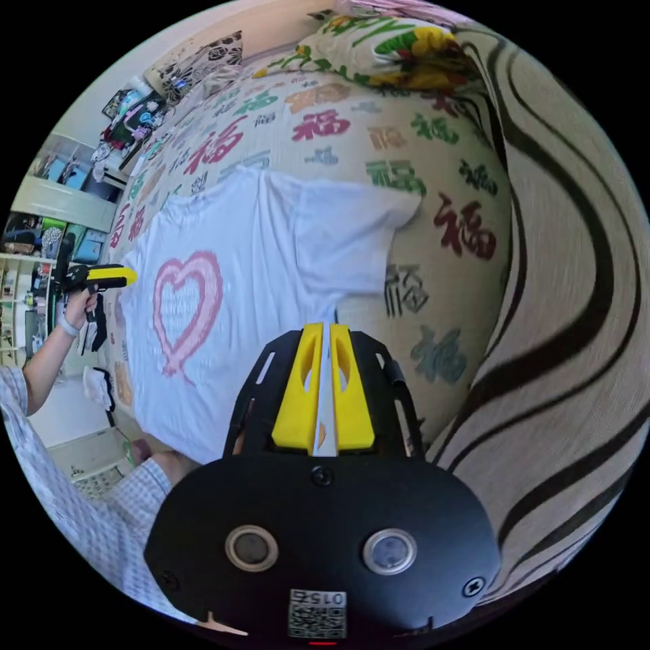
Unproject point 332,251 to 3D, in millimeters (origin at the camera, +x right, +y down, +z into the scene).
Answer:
(7, -100, 228)

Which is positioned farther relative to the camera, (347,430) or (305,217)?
(305,217)

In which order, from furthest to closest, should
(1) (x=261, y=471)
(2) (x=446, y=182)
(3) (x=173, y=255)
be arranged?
(3) (x=173, y=255) → (2) (x=446, y=182) → (1) (x=261, y=471)

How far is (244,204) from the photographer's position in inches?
9.88

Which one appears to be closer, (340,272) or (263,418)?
(263,418)

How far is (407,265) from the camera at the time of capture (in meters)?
0.214

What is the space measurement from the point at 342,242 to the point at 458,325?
18.0 centimetres

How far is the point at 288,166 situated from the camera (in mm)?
238

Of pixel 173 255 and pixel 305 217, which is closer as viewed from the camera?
pixel 305 217

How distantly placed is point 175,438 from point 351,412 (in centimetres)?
47.7

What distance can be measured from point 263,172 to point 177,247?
0.216m

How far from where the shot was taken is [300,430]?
6.1 centimetres

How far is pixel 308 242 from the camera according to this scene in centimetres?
23.3

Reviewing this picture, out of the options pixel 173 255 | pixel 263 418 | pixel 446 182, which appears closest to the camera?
pixel 263 418

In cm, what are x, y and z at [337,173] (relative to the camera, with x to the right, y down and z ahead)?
(1.5, -23.2, 22.5)

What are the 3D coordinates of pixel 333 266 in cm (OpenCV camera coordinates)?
(0.8, -8.0, 22.9)

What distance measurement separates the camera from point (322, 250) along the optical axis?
0.230m

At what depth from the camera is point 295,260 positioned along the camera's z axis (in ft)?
0.777

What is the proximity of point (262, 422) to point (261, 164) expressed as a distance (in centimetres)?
38.9

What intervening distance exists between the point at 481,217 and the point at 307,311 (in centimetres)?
29.0

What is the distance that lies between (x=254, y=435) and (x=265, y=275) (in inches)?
8.81

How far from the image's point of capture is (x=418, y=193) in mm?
208

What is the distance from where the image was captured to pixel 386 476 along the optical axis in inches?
1.72
